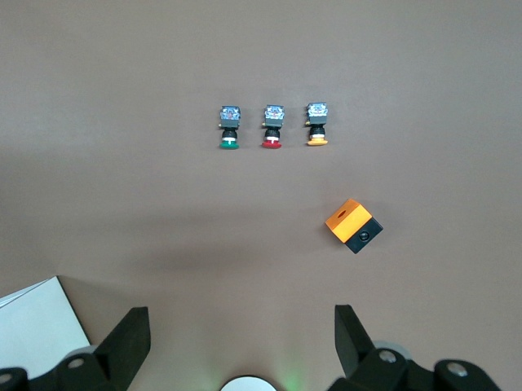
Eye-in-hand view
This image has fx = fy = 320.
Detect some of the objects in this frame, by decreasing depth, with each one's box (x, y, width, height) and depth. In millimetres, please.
- small toy figure: [262, 105, 23, 44], 600 mm
- small toy figure: [305, 103, 23, 43], 599 mm
- small toy figure: [219, 106, 22, 43], 599 mm
- white box: [0, 277, 90, 102], 591 mm
- orange and black block: [325, 199, 58, 54], 575 mm

